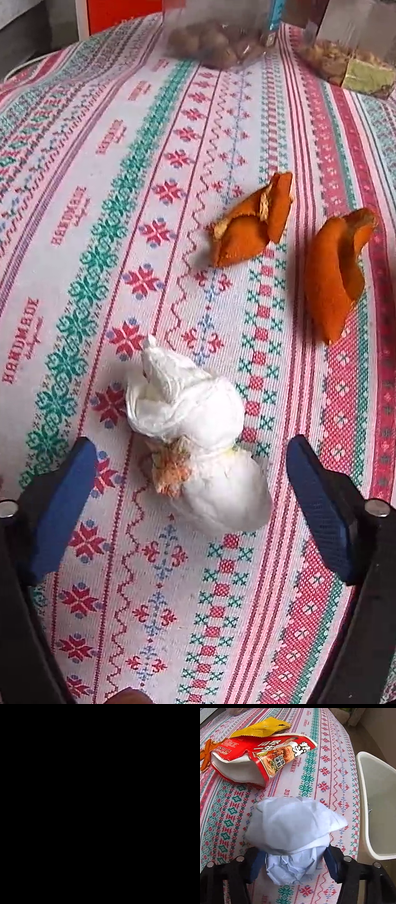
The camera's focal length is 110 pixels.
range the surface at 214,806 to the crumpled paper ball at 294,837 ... 0.137 meters
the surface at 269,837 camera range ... 0.073 meters
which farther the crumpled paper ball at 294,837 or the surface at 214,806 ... the surface at 214,806
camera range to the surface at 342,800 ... 0.146 meters
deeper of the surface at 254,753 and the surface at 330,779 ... the surface at 330,779
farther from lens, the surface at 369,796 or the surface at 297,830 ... the surface at 369,796
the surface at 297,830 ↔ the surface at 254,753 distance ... 0.081 meters
